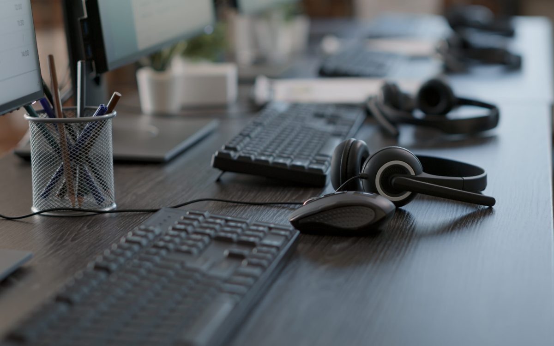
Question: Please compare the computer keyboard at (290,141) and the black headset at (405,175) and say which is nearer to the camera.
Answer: The black headset

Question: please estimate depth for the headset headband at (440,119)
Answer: 127 centimeters

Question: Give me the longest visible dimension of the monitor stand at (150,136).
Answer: 27 centimeters

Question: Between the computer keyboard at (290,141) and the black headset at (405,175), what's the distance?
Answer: 21 centimeters

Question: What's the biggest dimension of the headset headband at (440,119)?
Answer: 17 centimeters

